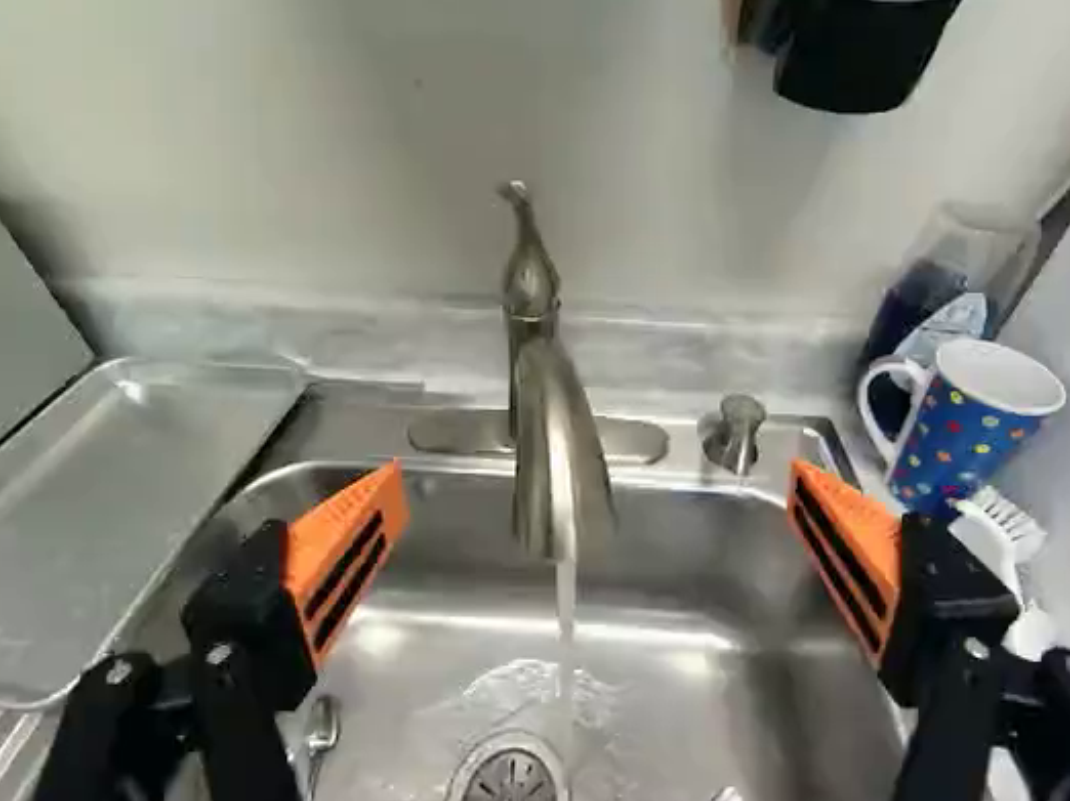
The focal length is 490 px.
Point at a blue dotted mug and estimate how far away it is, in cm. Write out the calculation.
Position in the image: (960, 433)
Edges: (888, 465), (1007, 346)
Apparent span = sqrt((1007 - 888)^2 + (465 - 346)^2) = 168 px
Real span: about 13.7 cm
Depth = focal length * real span / apparent span = 490 * 13.7 / 168 = 40.0 cm
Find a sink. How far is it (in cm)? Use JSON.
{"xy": [710, 617], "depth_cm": 52.9}
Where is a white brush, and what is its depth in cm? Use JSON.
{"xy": [1005, 527], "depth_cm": 38.1}
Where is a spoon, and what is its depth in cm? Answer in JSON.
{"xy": [322, 732], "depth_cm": 46.6}
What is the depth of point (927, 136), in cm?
39.3
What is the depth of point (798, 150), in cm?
41.0
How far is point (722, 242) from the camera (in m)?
0.468
